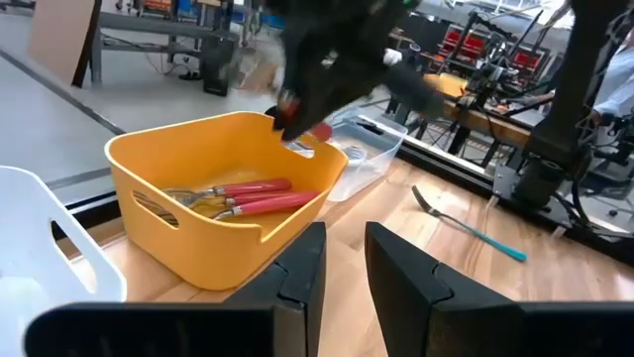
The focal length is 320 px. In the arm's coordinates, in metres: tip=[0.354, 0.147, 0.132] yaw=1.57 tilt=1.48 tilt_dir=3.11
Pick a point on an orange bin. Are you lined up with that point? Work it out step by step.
Orange bin: at (194, 155)
Where the gripper would land, going straight down: below the picture
Error right in the picture ≈ -0.118 m
Error up in the picture ≈ 0.218 m
Picture right, in the arm's axes = (cos(yaw), sin(yaw)) = (cos(1.57), sin(1.57)) = (0.001, 1.000)
Picture up, in the arm's axes = (-sin(yaw), cos(yaw)) = (-1.000, 0.001)
Move = error right × picture right + error up × picture up = -0.118 × (0.001, 1.000) + 0.218 × (-1.000, 0.001) = (-0.218, -0.118) m
New position = tip + move = (0.354, 0.147) + (-0.218, -0.118) = (0.136, 0.029) m
Length of the move = √((-0.218)² + (-0.118)²) = 0.248 m
Lined up (within 0.02 m)? 0.248 ≥ 0.02, so no
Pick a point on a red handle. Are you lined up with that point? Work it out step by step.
Red handle: at (278, 183)
Where the gripper would land, going straight down: below the picture
Error right in the picture ≈ -0.027 m
Error up in the picture ≈ 0.249 m
Picture right, in the arm's axes = (cos(yaw), sin(yaw)) = (cos(1.57), sin(1.57)) = (0.001, 1.000)
Picture up, in the arm's axes = (-sin(yaw), cos(yaw)) = (-1.000, 0.001)
Move = error right × picture right + error up × picture up = -0.027 × (0.001, 1.000) + 0.249 × (-1.000, 0.001) = (-0.249, -0.027) m
New position = tip + move = (0.354, 0.147) + (-0.249, -0.027) = (0.105, 0.120) m
Length of the move = √((-0.249)² + (-0.027)²) = 0.250 m
Lined up (within 0.02 m)? 0.250 ≥ 0.02, so no
